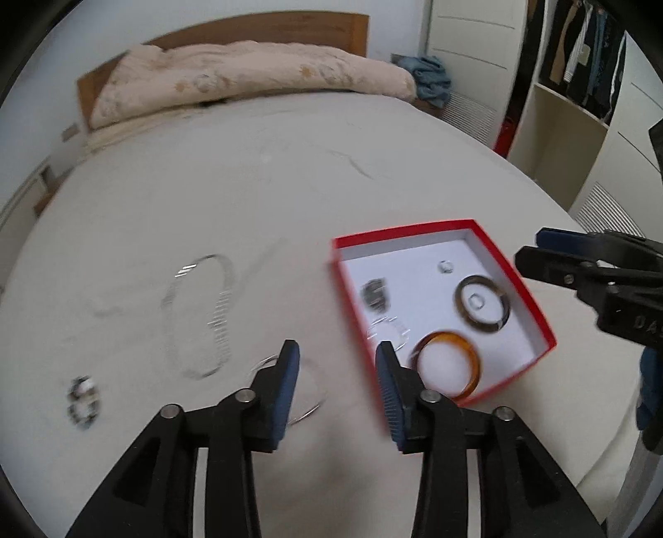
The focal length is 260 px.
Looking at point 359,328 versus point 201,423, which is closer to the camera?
point 201,423

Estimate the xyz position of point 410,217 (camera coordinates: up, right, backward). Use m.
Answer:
(0.099, 0.111, -0.371)

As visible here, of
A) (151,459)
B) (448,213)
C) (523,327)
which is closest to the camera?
(151,459)

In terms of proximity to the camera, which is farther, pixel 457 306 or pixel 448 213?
pixel 448 213

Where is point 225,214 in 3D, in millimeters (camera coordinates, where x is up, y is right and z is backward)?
(103, -172, -357)

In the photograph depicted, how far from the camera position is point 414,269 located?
0.302m

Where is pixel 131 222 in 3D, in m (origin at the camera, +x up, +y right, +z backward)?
(0.111, -0.384, -0.351)

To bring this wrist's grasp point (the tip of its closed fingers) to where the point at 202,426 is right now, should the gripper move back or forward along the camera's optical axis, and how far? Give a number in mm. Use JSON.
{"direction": "back", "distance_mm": 66}

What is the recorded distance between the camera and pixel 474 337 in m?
0.246

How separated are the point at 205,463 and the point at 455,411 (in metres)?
0.213

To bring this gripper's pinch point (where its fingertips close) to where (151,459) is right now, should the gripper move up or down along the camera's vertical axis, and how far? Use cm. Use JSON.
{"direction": "down", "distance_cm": 1.9}

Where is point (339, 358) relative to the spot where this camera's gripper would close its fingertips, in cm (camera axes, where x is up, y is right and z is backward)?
(-3.8, 0.2, -10.3)

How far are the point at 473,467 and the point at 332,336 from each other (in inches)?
7.65

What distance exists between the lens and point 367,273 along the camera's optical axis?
29.6 cm

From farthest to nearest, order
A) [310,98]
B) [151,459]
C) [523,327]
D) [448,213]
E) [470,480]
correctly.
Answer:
[310,98], [448,213], [523,327], [470,480], [151,459]

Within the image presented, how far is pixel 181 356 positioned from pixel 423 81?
1.784 metres

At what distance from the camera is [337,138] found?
562 millimetres

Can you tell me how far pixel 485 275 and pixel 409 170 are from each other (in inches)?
11.23

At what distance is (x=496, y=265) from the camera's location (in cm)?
28.4

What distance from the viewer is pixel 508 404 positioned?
198 mm

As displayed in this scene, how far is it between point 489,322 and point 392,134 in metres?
0.579

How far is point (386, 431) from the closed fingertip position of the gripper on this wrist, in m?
0.121

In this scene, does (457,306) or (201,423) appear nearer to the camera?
(201,423)

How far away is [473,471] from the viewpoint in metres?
0.161

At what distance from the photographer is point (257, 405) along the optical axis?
0.072 metres

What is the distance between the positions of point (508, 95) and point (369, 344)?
5.134 feet

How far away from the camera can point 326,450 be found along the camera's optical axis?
18.0 cm
